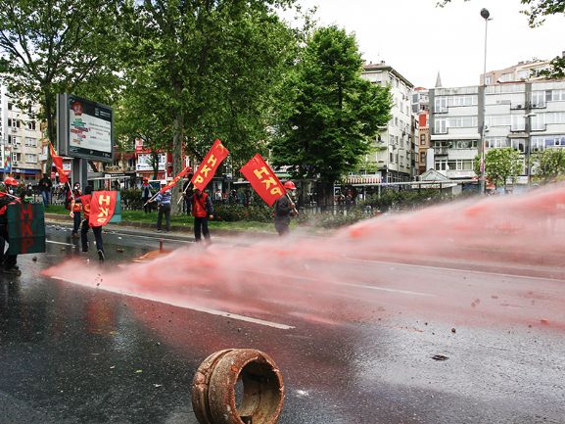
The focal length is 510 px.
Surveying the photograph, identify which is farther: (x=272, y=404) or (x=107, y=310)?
(x=107, y=310)

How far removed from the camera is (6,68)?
93.7ft

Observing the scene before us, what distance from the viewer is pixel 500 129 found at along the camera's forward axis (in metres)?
71.3

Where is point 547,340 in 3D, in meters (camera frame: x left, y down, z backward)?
(-2.86, 1.38, -5.52)

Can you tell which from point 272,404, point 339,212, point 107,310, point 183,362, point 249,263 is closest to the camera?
point 272,404

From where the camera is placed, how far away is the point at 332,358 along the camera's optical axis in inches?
189

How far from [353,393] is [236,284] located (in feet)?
15.7

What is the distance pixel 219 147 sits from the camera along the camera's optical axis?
14.1 metres

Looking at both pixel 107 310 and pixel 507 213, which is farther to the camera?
pixel 507 213

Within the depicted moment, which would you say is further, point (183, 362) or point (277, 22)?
point (277, 22)

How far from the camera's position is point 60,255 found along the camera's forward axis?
1200cm

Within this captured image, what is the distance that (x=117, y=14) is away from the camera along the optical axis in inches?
908

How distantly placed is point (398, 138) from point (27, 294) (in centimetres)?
7321

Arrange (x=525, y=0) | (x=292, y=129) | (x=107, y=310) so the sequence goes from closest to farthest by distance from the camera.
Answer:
(x=107, y=310), (x=525, y=0), (x=292, y=129)

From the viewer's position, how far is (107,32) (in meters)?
24.4

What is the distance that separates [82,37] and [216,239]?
18.1 metres

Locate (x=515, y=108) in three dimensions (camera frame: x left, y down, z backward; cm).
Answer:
(-3233, -1441, -7099)

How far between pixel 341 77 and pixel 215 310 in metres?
33.3

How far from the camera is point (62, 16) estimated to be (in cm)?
2768

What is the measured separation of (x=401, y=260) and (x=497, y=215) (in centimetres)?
284

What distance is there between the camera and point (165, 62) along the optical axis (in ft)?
70.9

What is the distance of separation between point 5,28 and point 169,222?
53.0ft

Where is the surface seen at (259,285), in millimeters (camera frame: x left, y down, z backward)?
(381, 1238, -8533)
